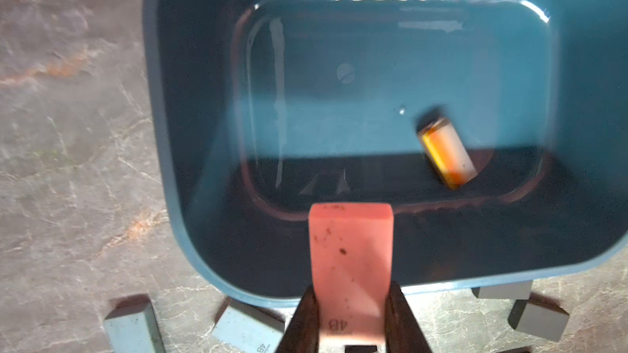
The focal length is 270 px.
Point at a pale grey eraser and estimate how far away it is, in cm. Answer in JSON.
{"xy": [535, 318], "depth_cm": 21.7}
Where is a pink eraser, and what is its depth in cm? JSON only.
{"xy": [351, 229], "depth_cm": 7.8}
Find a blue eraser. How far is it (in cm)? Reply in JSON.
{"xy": [131, 328], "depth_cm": 17.6}
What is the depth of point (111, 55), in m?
0.159
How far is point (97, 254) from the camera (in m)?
0.176
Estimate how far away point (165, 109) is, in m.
0.110
